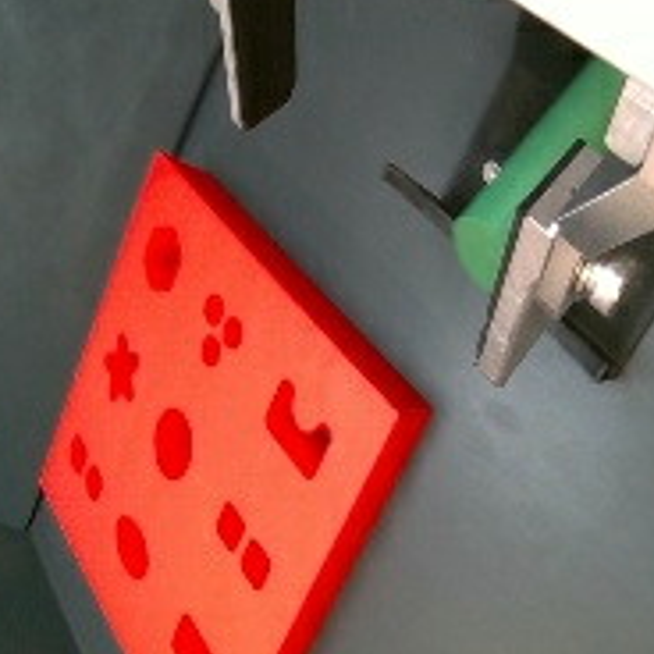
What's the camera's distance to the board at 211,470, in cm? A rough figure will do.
35 cm.
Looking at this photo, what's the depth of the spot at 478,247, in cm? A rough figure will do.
24 cm.
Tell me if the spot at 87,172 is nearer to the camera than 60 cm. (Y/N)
Y.
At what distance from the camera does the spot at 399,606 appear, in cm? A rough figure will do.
34 cm.
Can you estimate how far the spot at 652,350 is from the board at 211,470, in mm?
255 mm.
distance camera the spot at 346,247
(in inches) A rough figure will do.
14 in.
